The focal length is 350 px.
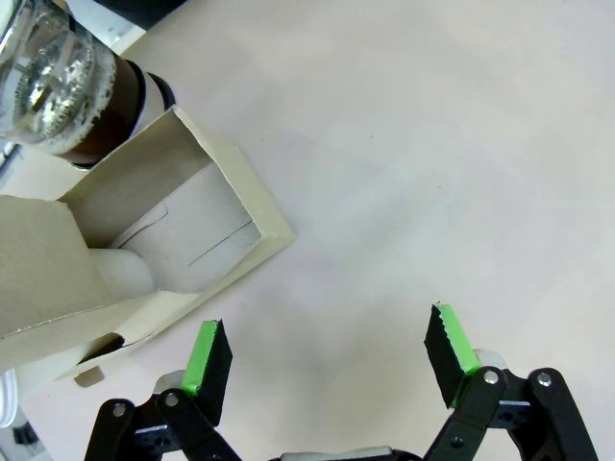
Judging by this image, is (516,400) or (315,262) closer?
(516,400)

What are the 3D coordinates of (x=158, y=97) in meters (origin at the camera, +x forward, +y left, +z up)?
(0.236, 0.114, 0.106)

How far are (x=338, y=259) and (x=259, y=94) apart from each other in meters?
0.139

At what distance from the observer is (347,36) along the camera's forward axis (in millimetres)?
245

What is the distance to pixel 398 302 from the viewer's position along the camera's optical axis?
22.8cm

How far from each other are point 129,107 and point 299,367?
21.2cm

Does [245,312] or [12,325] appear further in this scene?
[245,312]

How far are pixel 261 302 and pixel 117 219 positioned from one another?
125 mm

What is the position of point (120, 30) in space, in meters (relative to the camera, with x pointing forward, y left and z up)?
(0.280, 0.193, 0.213)

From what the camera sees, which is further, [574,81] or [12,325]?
[574,81]

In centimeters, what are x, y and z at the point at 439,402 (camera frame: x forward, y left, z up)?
(21.9, -9.5, -12.0)

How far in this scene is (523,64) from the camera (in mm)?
222

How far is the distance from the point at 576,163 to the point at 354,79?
189 mm

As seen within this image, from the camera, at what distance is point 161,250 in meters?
0.256

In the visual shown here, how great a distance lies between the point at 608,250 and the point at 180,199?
346 mm

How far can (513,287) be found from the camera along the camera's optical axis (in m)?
0.216

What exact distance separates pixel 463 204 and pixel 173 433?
8.64 inches

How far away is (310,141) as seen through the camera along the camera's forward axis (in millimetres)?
244

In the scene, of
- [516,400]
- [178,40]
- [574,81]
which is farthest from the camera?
[178,40]

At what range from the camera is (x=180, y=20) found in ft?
0.884

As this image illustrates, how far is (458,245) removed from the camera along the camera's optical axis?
224 millimetres

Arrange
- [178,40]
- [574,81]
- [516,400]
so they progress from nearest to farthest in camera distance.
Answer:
1. [516,400]
2. [574,81]
3. [178,40]

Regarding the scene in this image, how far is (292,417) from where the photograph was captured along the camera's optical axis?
0.766 ft
